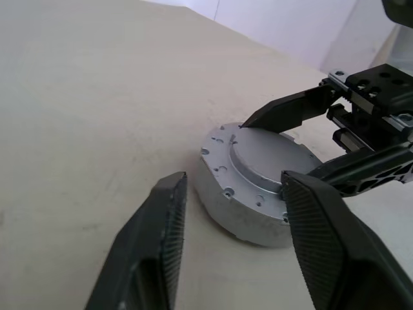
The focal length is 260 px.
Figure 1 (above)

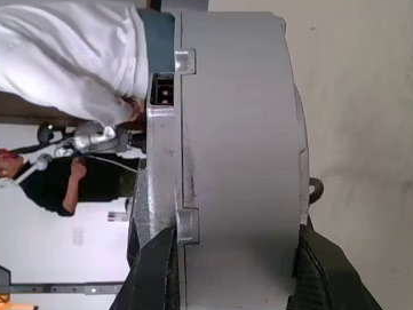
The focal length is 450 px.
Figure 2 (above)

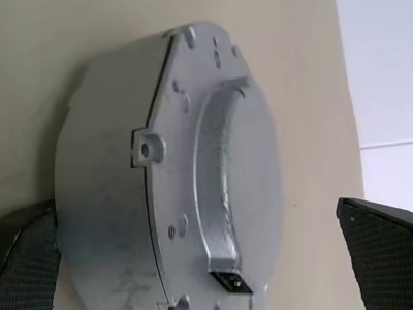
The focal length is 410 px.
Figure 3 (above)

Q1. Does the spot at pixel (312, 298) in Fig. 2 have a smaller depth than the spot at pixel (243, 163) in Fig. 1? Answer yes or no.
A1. Yes.

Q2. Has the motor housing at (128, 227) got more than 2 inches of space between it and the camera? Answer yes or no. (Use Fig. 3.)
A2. Yes.

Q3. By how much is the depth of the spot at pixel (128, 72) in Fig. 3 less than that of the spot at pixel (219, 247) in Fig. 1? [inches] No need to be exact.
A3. 2 inches.

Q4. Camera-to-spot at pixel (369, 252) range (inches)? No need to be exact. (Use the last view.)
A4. 4 inches.

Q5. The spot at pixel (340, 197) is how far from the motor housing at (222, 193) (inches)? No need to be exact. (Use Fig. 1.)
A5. 3 inches.

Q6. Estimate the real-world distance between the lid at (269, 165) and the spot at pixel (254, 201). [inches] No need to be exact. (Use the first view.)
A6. 1 inch.

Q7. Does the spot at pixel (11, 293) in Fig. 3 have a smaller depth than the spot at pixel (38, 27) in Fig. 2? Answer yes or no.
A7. Yes.

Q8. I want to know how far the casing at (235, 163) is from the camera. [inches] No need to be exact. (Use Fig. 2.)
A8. 3 inches.

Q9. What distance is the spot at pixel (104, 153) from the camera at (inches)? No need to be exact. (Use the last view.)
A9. 3 inches.

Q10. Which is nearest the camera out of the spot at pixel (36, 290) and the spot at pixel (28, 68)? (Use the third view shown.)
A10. The spot at pixel (36, 290).

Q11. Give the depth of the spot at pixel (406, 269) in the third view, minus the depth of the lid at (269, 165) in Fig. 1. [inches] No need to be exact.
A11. -3 inches.

